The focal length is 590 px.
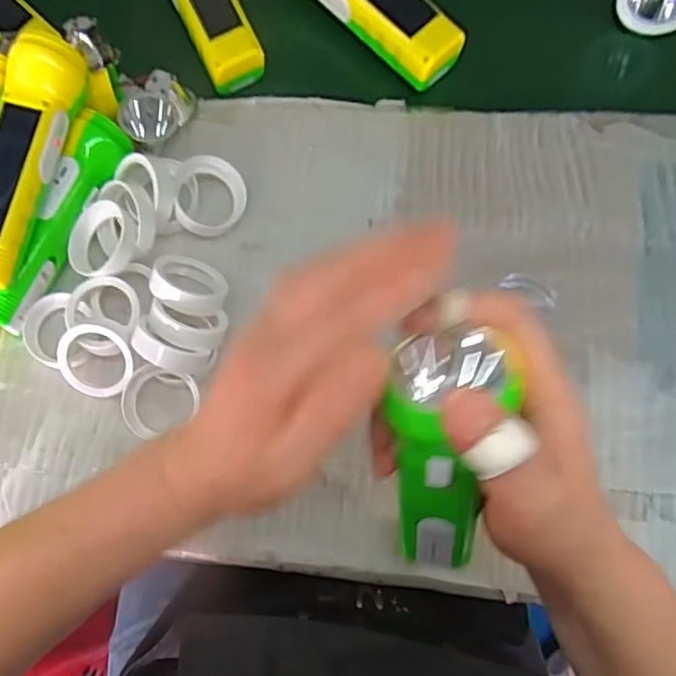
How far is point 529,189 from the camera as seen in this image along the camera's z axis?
0.451m

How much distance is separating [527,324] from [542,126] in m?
0.256

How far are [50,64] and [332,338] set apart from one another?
0.927 feet

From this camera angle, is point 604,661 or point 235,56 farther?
point 235,56

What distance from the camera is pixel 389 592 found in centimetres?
45.1

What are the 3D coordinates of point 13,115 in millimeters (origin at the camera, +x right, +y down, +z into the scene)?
(-205, -137, 363)

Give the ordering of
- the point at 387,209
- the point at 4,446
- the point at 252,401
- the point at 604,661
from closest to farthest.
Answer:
the point at 252,401
the point at 604,661
the point at 4,446
the point at 387,209

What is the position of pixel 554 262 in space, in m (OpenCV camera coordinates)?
(0.134, -0.043, 0.437)

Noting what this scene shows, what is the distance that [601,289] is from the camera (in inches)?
17.15

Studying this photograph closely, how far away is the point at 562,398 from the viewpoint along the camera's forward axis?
0.256 m

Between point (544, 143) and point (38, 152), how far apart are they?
0.334 metres

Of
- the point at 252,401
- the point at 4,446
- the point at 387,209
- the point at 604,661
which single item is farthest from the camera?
the point at 387,209

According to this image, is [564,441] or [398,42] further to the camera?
[398,42]

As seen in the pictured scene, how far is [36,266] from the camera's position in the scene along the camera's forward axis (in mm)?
383

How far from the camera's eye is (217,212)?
1.438 ft

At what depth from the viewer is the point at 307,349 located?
231 mm

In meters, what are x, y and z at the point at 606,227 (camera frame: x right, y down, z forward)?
(0.166, -0.064, 0.445)

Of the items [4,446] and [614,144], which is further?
[614,144]

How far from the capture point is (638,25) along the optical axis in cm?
47.8

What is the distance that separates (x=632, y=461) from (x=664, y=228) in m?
0.153

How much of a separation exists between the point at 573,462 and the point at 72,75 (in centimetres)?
36.2

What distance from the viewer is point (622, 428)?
411 millimetres

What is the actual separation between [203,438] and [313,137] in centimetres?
27.5
